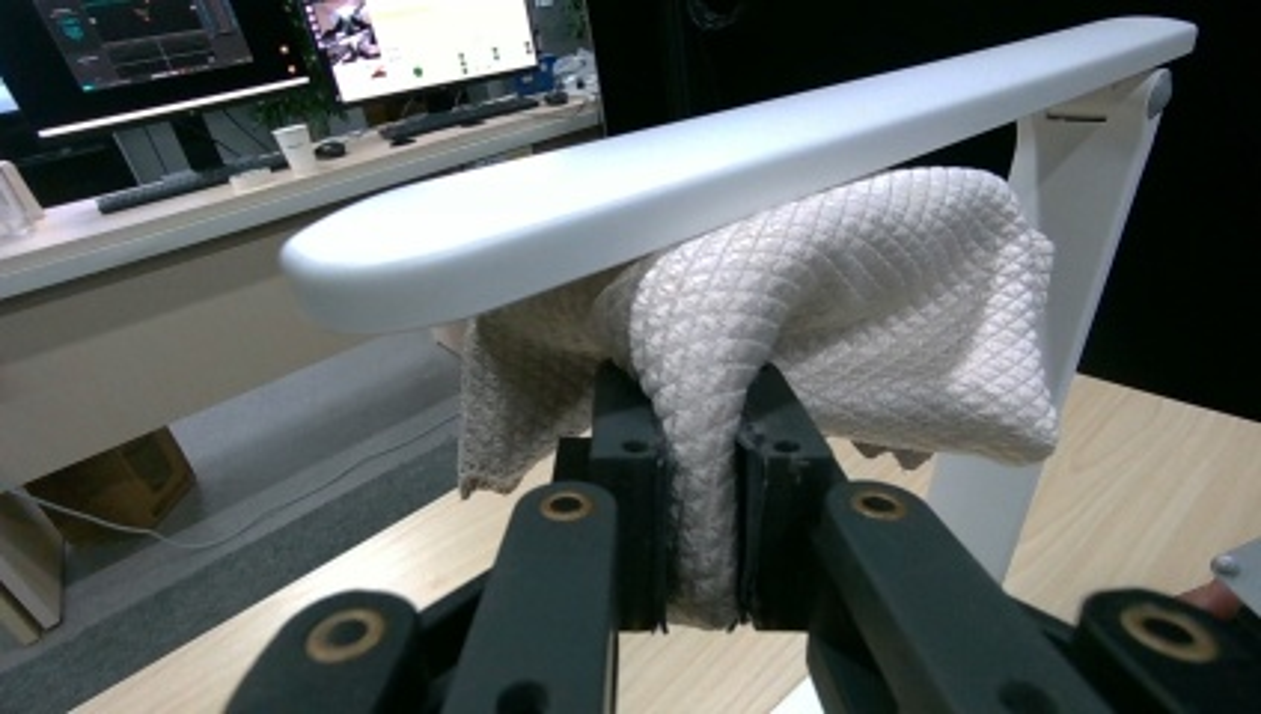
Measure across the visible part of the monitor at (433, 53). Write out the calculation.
Real size ~ 60.0 cm
Edges: (322, 53), (533, 53)
Size in pixels = 533 - 322 = 211 px
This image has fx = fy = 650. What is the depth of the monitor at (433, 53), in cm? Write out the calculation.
Depth = focal length * real size / size in pixels = 650 * 60.0 / 211 = 184.8 cm
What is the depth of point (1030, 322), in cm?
11.3
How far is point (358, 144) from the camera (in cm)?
171.3
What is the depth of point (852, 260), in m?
0.10
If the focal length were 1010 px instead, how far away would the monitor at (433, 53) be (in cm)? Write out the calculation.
Depth = focal length * real size / size in pixels = 1010 * 60.0 / 211 = 287.2 cm
